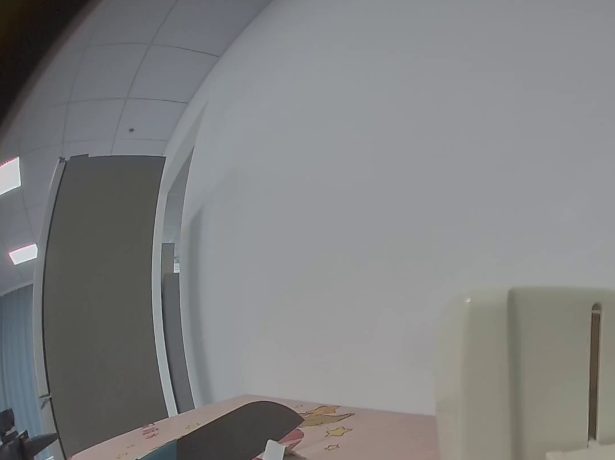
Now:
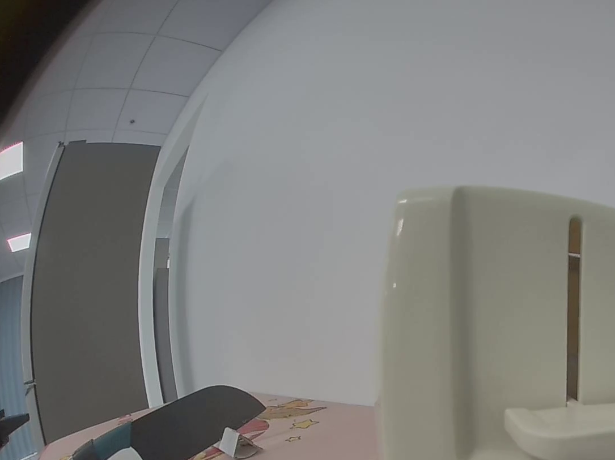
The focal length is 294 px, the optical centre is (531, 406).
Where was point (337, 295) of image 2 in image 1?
[361, 307]
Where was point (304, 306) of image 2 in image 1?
[327, 317]
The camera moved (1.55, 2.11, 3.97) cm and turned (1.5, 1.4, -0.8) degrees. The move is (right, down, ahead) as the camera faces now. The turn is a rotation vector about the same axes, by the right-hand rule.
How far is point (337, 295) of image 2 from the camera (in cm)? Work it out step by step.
Same point in image 1: (361, 307)
Lens distortion: too large to triangulate
Depth ≈ 42.8 cm
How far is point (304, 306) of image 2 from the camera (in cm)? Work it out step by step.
Same point in image 1: (327, 317)
Lens distortion: too large to triangulate
Depth ≈ 45.9 cm
